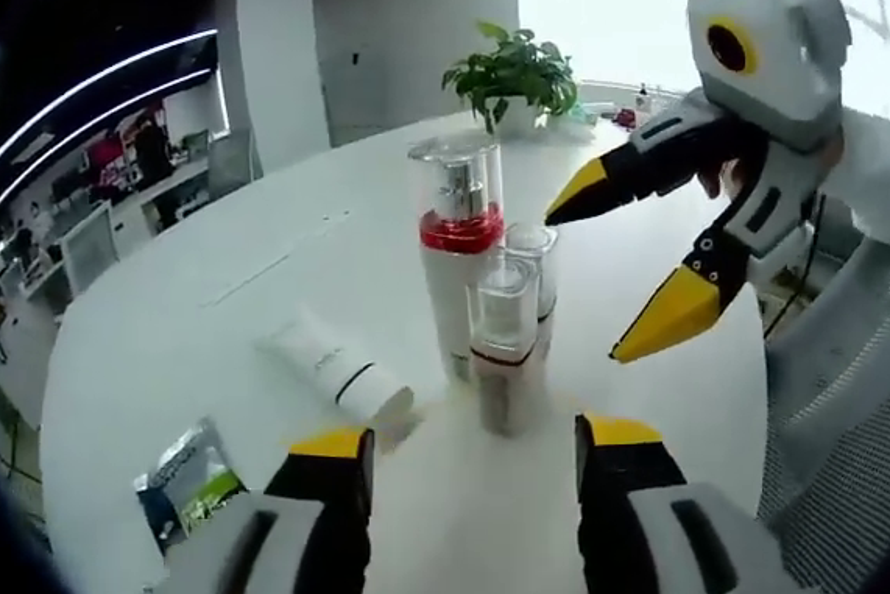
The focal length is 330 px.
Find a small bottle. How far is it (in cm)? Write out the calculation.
Position in the image: (505, 367)
Opposite edges: (471, 345), (534, 342)
Apparent span = √((534 - 471)² + (345 - 342)²) = 63 px
True span ≈ 2.9 cm
Distance = focal length · true span / apparent span = 330 · 2.9 / 63 = 15.2 cm
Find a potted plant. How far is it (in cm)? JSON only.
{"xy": [519, 81], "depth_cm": 76.5}
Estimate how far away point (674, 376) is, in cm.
21.2
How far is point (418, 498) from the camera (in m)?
0.160
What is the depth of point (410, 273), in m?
0.355
